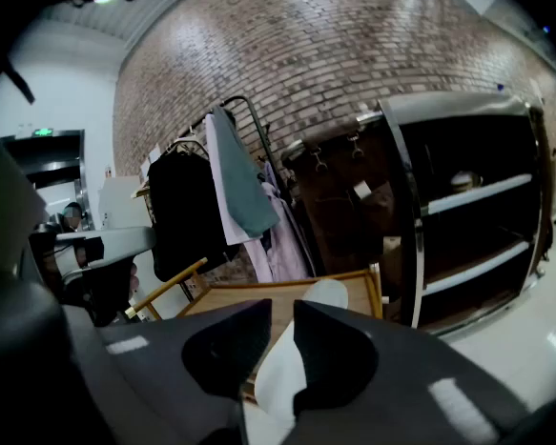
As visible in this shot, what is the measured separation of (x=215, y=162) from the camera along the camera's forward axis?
0.443m

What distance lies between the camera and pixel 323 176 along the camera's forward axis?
38.2 cm

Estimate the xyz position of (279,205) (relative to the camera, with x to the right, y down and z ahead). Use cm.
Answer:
(0.7, -6.5, 54.0)

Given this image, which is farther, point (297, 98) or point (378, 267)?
point (297, 98)

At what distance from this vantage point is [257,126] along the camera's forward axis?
0.590 metres

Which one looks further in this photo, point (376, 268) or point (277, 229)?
point (277, 229)

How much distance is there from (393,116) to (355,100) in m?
0.563

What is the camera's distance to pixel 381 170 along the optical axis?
1.044 feet

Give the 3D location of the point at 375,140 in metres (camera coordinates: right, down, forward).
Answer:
(0.251, -0.218, 0.304)

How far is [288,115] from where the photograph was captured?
731mm

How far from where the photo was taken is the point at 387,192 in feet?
0.946

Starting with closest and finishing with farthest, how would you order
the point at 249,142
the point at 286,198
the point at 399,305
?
the point at 399,305, the point at 286,198, the point at 249,142

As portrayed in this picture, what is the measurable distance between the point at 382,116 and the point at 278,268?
59.3cm

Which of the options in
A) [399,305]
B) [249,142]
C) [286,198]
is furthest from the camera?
[249,142]

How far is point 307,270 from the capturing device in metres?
0.520

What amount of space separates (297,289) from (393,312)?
37.1 cm

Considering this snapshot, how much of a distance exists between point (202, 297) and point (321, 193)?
0.623 m

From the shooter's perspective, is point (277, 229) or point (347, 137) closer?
point (347, 137)

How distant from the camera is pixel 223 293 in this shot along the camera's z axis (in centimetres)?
51.6

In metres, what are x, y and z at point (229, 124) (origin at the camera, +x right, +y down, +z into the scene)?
(-0.165, -0.330, 0.423)

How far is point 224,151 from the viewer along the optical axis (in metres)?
0.415

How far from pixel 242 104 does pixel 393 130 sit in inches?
36.25

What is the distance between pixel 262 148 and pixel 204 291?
83.1cm
